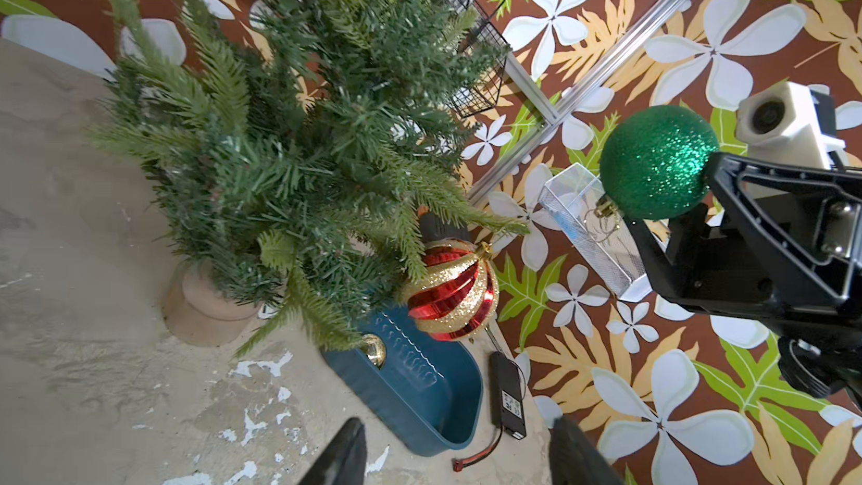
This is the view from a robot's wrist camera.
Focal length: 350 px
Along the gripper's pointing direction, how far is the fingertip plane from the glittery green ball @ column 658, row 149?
Something like 0.110 meters.
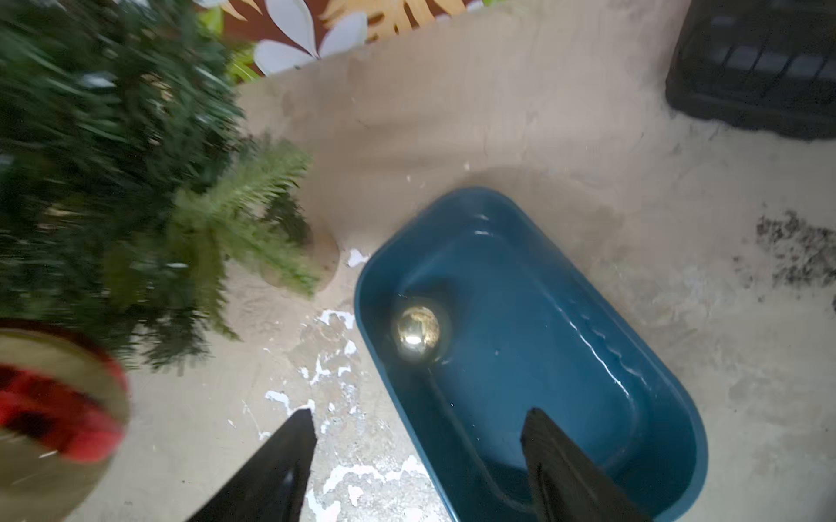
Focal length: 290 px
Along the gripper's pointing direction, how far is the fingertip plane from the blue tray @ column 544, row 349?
Something like 0.137 meters.
